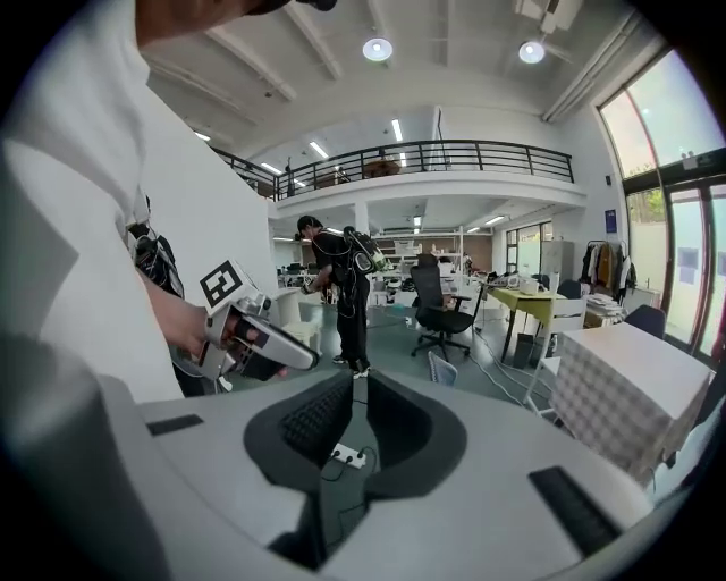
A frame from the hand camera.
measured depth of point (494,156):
2.54m
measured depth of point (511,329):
1.36m
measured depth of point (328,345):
2.28m
